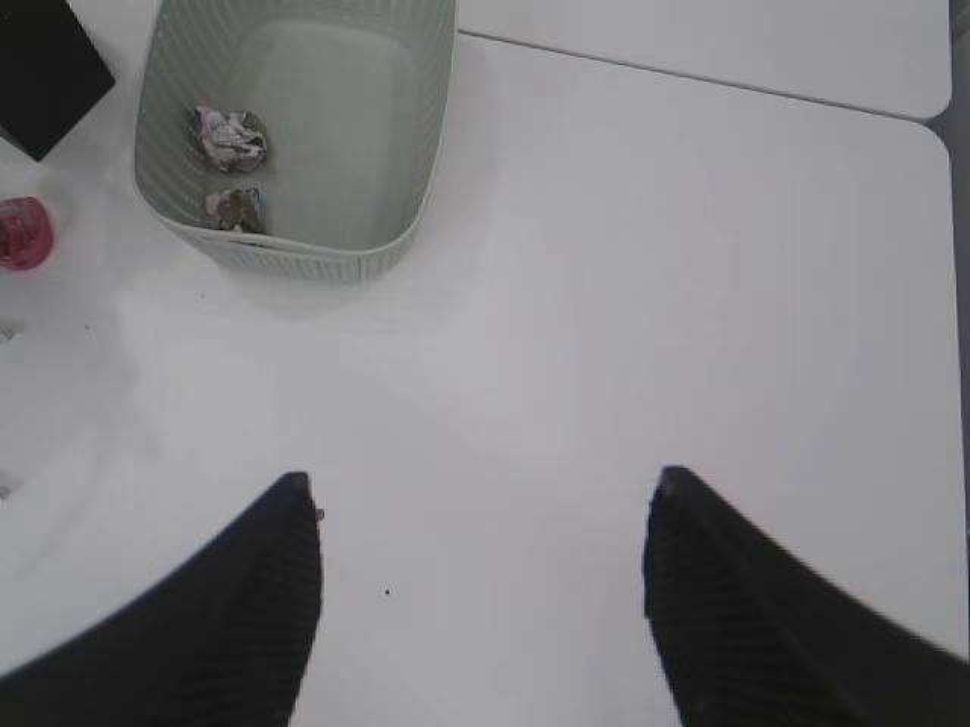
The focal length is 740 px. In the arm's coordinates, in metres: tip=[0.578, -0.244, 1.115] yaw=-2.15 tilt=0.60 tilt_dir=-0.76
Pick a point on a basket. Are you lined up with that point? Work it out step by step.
Basket: at (344, 79)
Going straight down, the gripper lands at: (404, 466)
Error right in the image ≈ -0.040 m
Error up in the image ≈ 0.256 m
Image right, in the arm's axes = (cos(yaw), sin(yaw)) = (cos(-2.15), sin(-2.15)) = (-0.547, -0.837)
Image up, in the arm's axes = (-sin(yaw), cos(yaw)) = (0.837, -0.547)
Move = error right × image right + error up × image up = -0.040 × (-0.547, -0.837) + 0.256 × (0.837, -0.547) = (0.236, -0.107) m
Goal = tip + move = (0.578, -0.244) + (0.236, -0.107) = (0.814, -0.351) m
Distance to move = √(0.236² + (-0.107)²) = 0.259 m
Lined up (within 0.02 m)? 0.259 ≥ 0.02, so no
